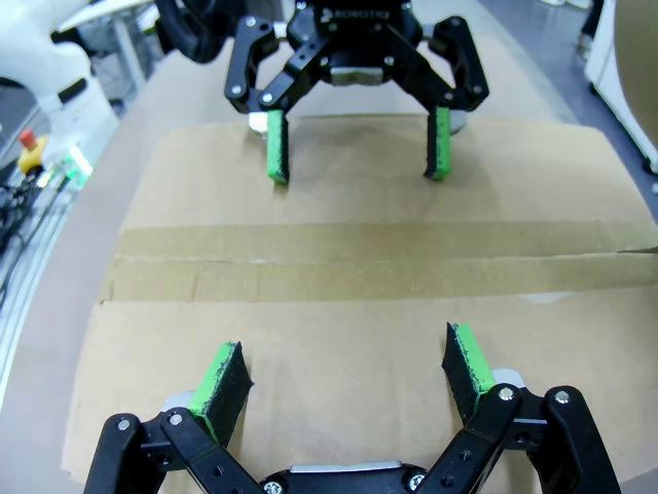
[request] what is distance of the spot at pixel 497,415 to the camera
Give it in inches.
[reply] 3.3 in
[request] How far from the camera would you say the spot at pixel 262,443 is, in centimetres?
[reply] 13.4 cm
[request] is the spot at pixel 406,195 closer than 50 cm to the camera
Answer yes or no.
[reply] yes
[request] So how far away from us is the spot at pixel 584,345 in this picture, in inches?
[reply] 5.6 in
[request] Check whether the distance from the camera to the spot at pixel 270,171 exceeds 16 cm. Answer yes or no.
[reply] yes
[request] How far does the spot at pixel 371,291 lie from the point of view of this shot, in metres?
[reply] 0.177 m
